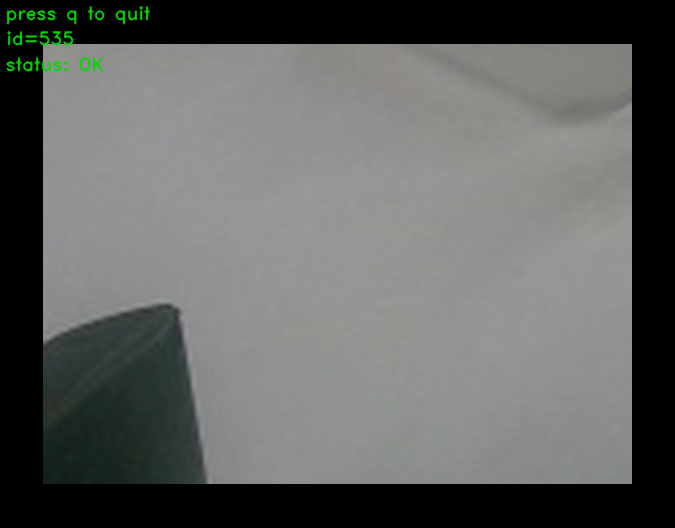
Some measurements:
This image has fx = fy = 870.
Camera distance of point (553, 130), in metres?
0.250 metres
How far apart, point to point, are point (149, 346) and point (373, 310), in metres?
0.115 metres
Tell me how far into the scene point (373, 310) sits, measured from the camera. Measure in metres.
0.206 metres
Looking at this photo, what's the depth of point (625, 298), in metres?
0.192 metres
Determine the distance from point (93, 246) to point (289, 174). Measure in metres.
0.055 metres
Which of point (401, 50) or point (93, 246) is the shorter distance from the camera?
point (93, 246)
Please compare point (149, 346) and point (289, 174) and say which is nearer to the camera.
point (149, 346)
